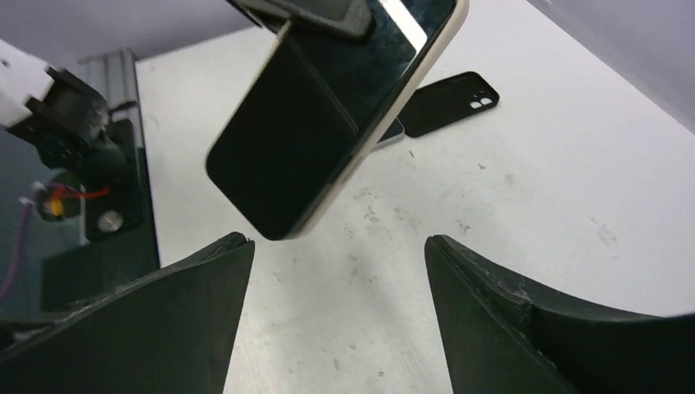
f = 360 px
point [203, 370] range from camera: 10.1 cm.
estimated depth of point [514, 116]: 50.6 cm.
point [21, 180] farther than point [68, 132] by: 12.2 cm.
distance camera to point [551, 103]: 51.5 cm.
point [564, 222] distance from lens: 41.7 cm.
camera range to point [610, 285]: 37.6 cm.
